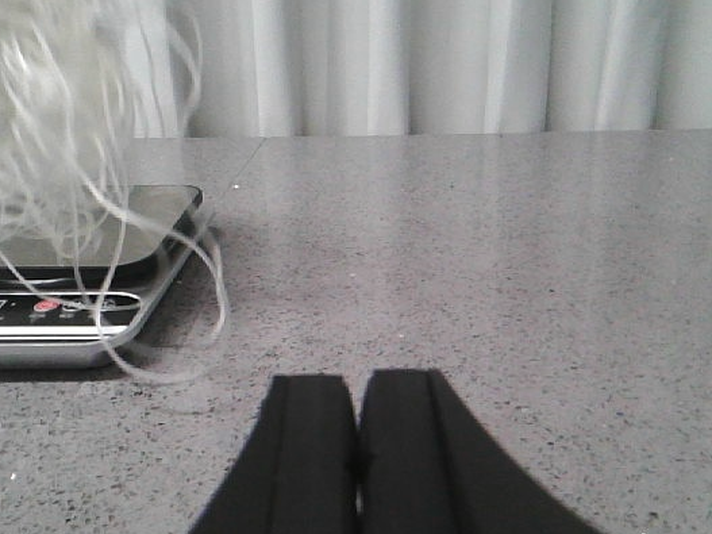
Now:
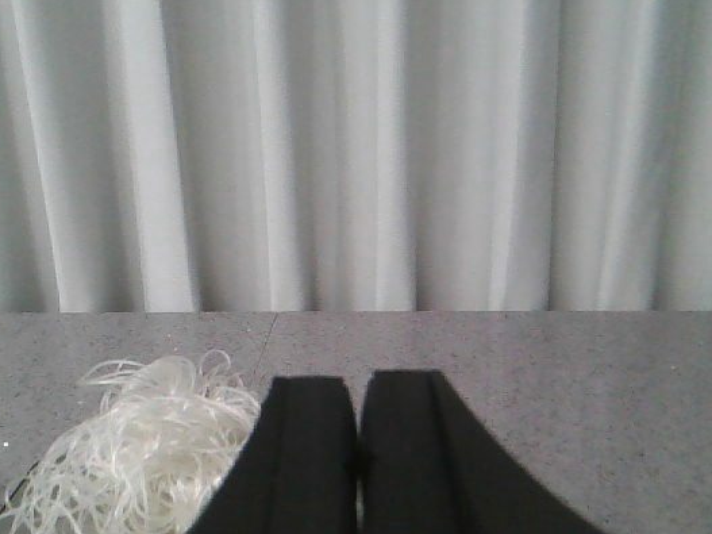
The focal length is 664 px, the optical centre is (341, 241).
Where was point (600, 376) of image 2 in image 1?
[596, 168]
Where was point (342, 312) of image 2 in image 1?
[333, 136]
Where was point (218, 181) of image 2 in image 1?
out of view
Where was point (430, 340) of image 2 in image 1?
[422, 151]
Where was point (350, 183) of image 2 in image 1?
out of view
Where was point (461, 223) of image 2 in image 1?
[457, 42]
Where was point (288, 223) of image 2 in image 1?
[277, 41]
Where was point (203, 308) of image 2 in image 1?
[191, 139]
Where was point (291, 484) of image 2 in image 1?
on the gripper
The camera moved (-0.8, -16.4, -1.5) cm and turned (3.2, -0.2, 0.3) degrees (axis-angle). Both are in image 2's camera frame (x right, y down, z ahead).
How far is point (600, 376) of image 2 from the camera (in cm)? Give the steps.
Same point in image 1: (596, 168)
Lens distortion: small
Corrected for the turn = (596, 168) rotated by (-3.2, 0.2, -0.3) degrees = (597, 204)
Parallax in y = 204 - 376 = -172 px
Pixels from centre = 204 - 241 = -37 px
Depth = (focal length * move down - pixels from centre * move ahead) / parallax = (664 * (-16.4) - (-37) * (-1.5)) / (-172) = (-10889.6 - 55.5) / (-172) = -10945.1 / (-172) = 63.6 cm
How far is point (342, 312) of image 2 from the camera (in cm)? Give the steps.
Same point in image 1: (333, 136)
Lens distortion: small
Corrected for the turn = (333, 136) rotated by (-3.2, 0.2, -0.3) degrees = (335, 174)
Parallax in y = 174 - 312 = -138 px
Pixels from centre = 174 - 241 = -67 px
Depth = (focal length * move down - pixels from centre * move ahead) / parallax = (664 * (-16.4) - (-67) * (-1.5)) / (-138) = (-10889.6 - 100.5) / (-138) = -10990.1 / (-138) = 79.6 cm
